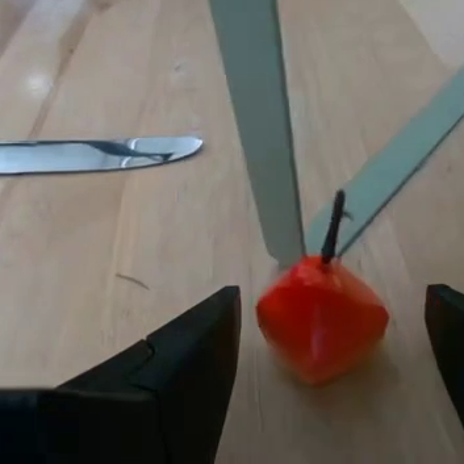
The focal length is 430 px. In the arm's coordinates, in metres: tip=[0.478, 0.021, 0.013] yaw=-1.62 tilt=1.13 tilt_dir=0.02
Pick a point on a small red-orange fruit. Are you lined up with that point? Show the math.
Small red-orange fruit: at (321, 317)
Spot straight below the gripper: (332, 302)
Error right in the image ≈ -0.001 m
Error up in the image ≈ -0.013 m
Image right, in the arm's axes = (cos(yaw), sin(yaw)) = (cos(-1.62), sin(-1.62)) = (-0.049, -0.999)
Image up, in the arm's axes = (-sin(yaw), cos(yaw)) = (0.999, -0.049)
Move = error right * image right + error up * image up = -0.001 * (-0.049, -0.999) + (-0.013) * (0.999, -0.049) = (-0.013, 0.002) m
New position = tip + move = (0.478, 0.021) + (-0.013, 0.002) = (0.465, 0.023) m
Length of the move = sqrt((-0.013)^2 + 0.002^2) = 0.013 m
Lined up (within 0.02 m)? 0.013 < 0.02, so yes
